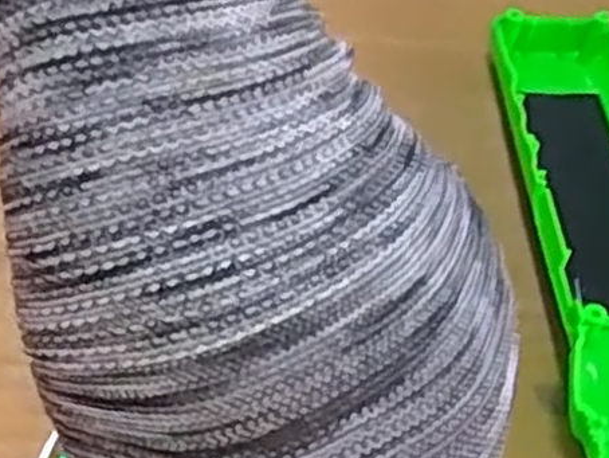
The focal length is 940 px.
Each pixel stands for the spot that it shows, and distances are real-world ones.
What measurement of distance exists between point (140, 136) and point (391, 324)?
47 millimetres

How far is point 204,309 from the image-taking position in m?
0.14

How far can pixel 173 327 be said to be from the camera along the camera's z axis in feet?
0.45

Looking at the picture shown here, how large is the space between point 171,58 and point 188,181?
0.02m

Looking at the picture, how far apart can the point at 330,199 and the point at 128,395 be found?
0.04 metres

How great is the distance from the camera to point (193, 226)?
0.14 m

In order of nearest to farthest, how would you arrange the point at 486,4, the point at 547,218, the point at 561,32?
the point at 547,218 → the point at 561,32 → the point at 486,4

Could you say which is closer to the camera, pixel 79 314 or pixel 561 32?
pixel 79 314

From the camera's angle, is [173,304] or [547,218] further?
[547,218]

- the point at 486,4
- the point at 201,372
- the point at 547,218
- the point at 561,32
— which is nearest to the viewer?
the point at 201,372

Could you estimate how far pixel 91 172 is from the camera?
0.461ft

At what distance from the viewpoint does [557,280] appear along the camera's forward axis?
0.27 m

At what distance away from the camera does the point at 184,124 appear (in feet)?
0.46

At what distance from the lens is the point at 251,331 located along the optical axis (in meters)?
0.14

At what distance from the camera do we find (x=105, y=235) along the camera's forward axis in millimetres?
140

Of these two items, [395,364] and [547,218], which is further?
[547,218]

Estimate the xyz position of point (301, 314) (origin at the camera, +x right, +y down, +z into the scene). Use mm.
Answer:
(-1, 13, 138)

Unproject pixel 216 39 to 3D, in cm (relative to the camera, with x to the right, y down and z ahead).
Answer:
(-1.4, -3.0, 14.8)

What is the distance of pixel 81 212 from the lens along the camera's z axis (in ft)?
0.46

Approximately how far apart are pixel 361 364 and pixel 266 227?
25mm

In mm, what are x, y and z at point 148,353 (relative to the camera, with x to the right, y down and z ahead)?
(-23, 19, 139)

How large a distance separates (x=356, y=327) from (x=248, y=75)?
44 millimetres
